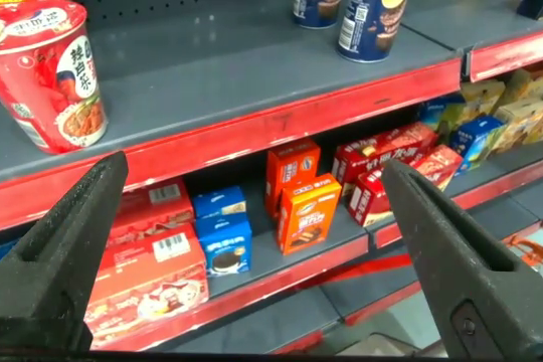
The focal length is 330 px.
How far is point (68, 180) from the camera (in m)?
0.298
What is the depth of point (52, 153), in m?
0.305
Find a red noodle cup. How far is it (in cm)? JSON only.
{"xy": [23, 45], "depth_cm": 23.1}
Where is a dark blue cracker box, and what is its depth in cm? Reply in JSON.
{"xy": [224, 234], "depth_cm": 59.8}
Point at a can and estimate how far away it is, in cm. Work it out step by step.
Location: (372, 15)
Opposite edges: (342, 23), (396, 34)
Size in the image = sqrt((396 - 342)^2 + (34 - 23)^2) = 55 px
Actual size: about 6.1 cm
Depth = focal length * actual size / size in the image = 330 * 6.1 / 55 = 36.6 cm
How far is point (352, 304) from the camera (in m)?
0.962
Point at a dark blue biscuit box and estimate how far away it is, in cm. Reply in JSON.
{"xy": [475, 135], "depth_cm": 67.7}
